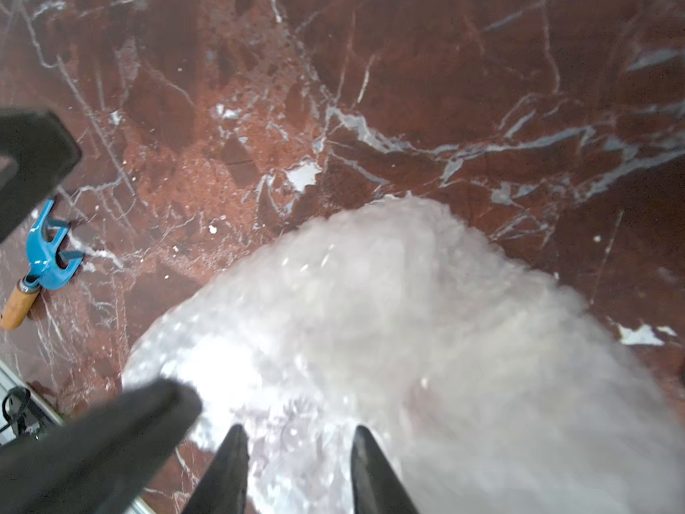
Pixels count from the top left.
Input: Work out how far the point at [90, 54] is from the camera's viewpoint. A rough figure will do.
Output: ~9 inches.
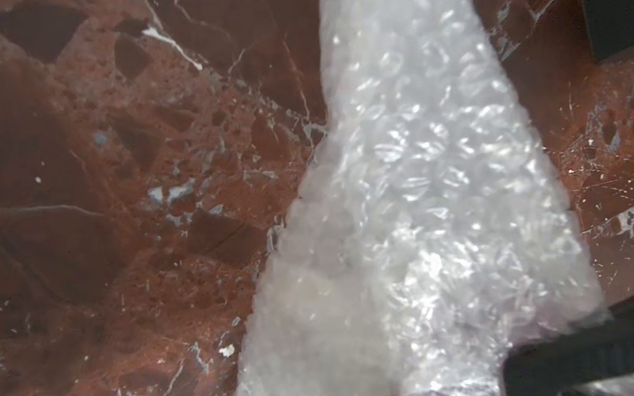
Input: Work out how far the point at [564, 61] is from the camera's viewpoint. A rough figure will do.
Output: ~9 inches.
